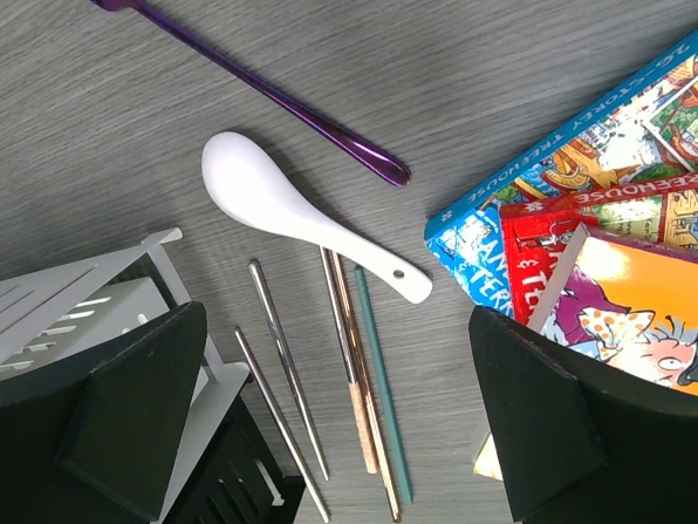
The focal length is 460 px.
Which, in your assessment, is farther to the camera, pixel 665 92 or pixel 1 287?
pixel 1 287

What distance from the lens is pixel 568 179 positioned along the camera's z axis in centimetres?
18.2

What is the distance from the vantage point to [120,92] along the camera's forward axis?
0.232m

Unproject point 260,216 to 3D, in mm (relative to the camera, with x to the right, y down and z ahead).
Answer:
(-44, -23, 227)

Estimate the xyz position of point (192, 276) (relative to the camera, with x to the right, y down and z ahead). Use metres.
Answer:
(-0.095, 0.008, 0.278)

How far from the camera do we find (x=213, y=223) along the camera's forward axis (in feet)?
0.843

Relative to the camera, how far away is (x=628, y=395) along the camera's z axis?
76mm

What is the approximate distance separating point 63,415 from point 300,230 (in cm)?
16.4

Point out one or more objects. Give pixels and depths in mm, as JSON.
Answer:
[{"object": "white soup spoon", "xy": [295, 217], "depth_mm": 226}, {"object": "purple fork", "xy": [235, 76], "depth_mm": 216}]

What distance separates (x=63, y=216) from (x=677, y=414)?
314 mm

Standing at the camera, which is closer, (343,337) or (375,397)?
(343,337)

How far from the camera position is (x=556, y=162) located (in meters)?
0.181

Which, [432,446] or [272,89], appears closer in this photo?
[272,89]

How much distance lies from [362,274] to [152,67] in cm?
14.9

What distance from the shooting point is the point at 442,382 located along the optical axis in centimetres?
27.5

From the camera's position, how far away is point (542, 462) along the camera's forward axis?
9.7cm

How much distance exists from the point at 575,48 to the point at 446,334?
0.497 feet

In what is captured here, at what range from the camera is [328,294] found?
10.35 inches
